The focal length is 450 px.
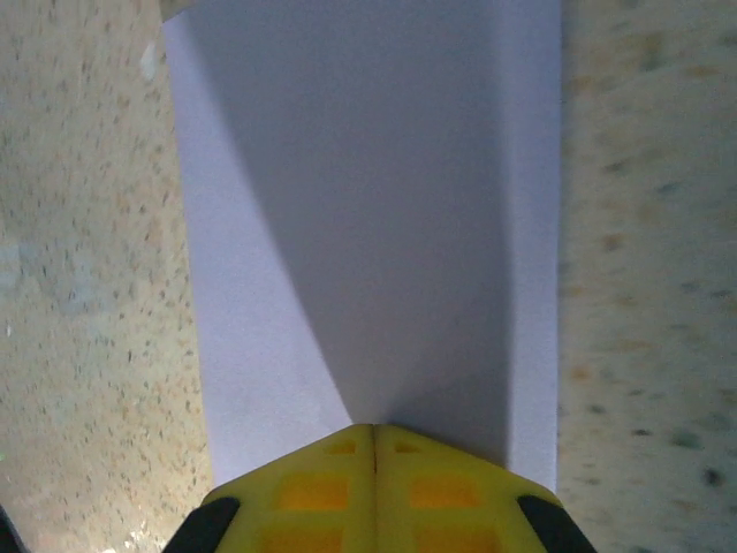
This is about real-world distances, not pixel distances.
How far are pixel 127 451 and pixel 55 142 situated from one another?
119mm

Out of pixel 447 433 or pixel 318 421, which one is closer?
pixel 447 433

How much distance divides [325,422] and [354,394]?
0.042ft

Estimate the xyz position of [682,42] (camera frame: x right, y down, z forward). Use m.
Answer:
(0.039, -0.030, 0.056)

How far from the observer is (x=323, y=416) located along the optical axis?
105mm

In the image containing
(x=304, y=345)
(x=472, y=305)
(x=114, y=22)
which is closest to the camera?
(x=472, y=305)

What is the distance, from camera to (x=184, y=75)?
116 mm

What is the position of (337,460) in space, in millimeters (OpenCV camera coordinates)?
(-5, 30, 75)

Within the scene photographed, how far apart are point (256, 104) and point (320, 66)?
2.0 centimetres

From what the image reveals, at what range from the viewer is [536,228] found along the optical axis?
7.0 cm

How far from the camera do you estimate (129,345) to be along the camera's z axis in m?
0.156

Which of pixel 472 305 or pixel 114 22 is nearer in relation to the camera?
pixel 472 305

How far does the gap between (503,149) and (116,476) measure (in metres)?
0.190

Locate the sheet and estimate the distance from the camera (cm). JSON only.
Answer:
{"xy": [369, 230], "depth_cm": 8.9}

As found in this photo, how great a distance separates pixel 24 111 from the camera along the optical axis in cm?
18.1

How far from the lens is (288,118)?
9.7 centimetres

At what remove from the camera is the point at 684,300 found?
6.0cm

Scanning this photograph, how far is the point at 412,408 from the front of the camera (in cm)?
8.9
